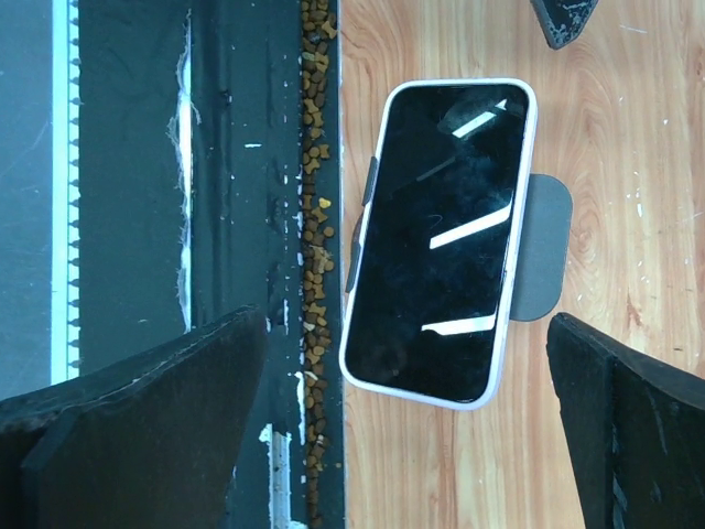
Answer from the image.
Which direction, left or right, aligns the end effector with the phone at (435, 244)? Use a full sentence.
=> For alignment with the phone at (435, 244), the direction of travel is right.
Report the depth value at the phone at (435, 244). No need to be exact. Use a full sentence.
=> In this image, the depth of the phone at (435, 244) is roughly 8 inches.
